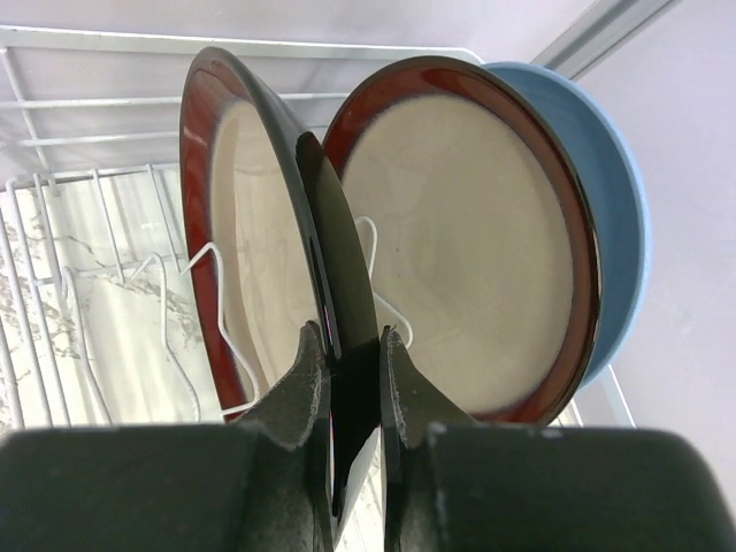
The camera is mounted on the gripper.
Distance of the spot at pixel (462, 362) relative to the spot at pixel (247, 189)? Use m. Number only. 0.142
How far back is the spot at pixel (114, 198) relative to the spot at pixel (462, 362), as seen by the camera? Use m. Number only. 0.054
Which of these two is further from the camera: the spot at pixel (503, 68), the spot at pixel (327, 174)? spot at pixel (503, 68)
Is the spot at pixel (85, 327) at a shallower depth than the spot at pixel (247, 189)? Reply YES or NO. NO
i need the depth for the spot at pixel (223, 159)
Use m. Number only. 0.230
